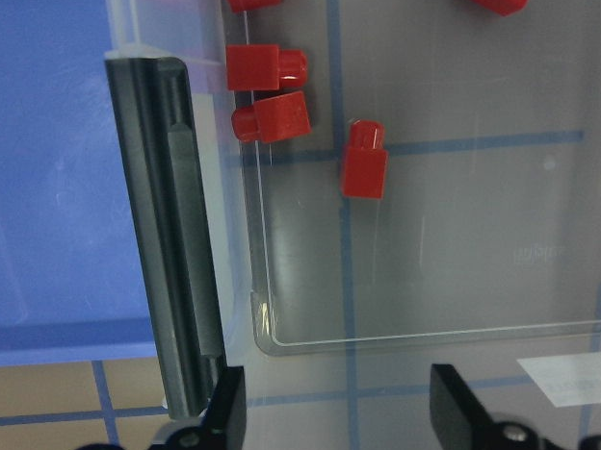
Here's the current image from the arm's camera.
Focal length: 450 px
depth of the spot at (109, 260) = 391 millimeters
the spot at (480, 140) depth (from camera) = 373 millimeters
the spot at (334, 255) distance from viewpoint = 397 millimeters
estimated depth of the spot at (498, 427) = 111 millimeters
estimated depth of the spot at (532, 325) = 422 millimeters
